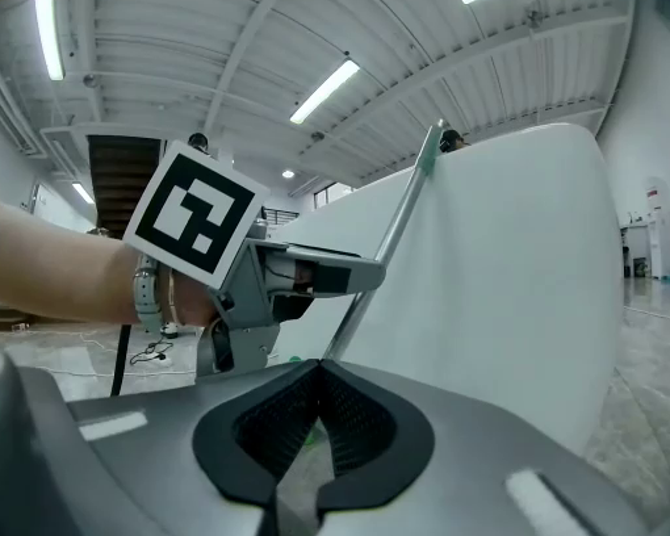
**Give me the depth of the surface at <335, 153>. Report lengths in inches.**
148.9 inches

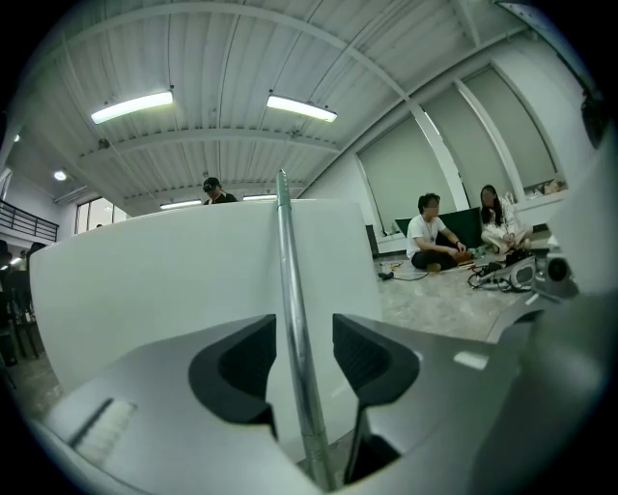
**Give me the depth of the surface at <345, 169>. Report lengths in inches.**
130.3 inches

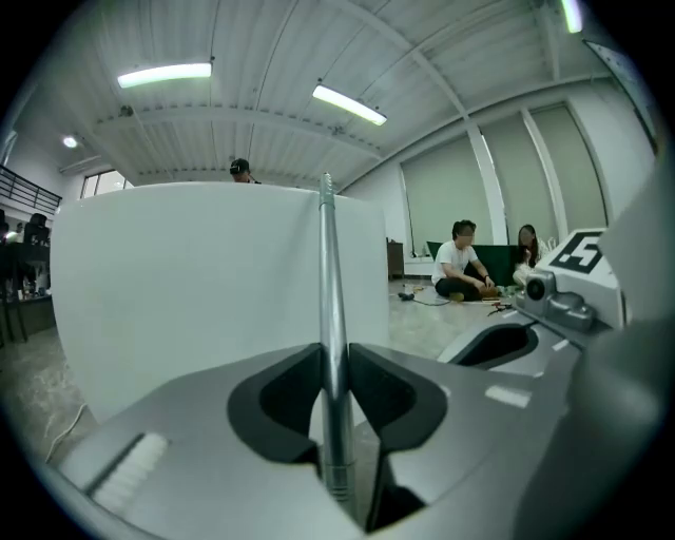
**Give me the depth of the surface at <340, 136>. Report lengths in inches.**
94.7 inches

